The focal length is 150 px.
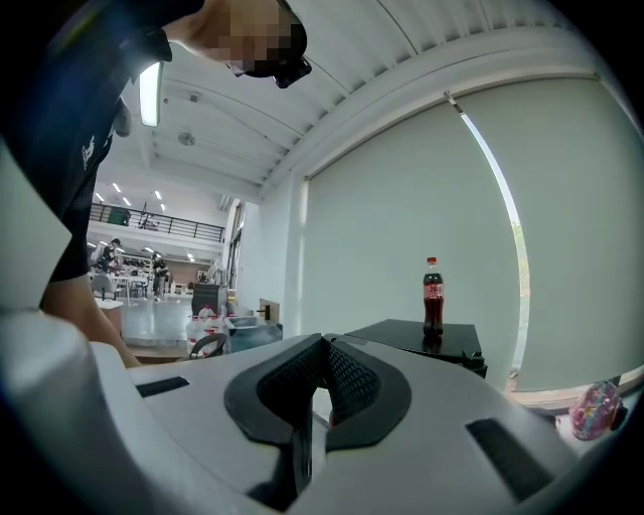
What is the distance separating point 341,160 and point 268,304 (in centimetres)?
174.9

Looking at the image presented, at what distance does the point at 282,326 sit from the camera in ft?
4.65

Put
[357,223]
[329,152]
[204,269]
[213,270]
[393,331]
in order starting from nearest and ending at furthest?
[393,331], [357,223], [329,152], [213,270], [204,269]

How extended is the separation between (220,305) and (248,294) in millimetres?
556

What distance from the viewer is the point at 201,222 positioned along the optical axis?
5287mm

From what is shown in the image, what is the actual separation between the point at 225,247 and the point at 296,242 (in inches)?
201.88

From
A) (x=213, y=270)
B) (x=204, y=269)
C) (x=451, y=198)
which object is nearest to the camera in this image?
(x=451, y=198)

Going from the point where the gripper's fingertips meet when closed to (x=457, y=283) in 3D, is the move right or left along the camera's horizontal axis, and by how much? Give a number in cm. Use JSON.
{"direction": "right", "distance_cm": 70.8}

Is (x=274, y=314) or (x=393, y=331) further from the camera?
(x=274, y=314)

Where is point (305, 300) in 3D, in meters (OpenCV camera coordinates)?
(-0.194, 0.423, 1.537)

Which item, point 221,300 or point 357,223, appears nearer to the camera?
point 357,223

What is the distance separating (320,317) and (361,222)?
2.966ft

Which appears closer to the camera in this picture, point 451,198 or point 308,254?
point 451,198

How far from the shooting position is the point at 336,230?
1.34 meters

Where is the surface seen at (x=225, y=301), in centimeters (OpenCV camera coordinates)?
(-182.0, 77.6, 248.3)

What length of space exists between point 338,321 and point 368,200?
100.0 cm

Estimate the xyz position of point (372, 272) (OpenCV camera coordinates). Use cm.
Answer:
(34.0, 8.8, 103.2)

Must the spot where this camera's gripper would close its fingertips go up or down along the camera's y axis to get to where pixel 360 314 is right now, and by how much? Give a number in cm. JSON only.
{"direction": "down", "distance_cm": 34.6}

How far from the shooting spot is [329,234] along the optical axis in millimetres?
1400

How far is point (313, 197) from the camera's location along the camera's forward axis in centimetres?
168.0

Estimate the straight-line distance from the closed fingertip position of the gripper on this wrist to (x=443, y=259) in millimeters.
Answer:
902

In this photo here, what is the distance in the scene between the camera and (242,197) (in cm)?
236.4

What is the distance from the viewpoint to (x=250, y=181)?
238.1 cm

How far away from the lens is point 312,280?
1497mm

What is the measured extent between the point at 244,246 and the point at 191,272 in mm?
4685

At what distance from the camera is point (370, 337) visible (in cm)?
42.8

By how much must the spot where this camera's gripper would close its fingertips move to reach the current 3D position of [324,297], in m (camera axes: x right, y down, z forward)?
(0.011, 0.288, 1.238)
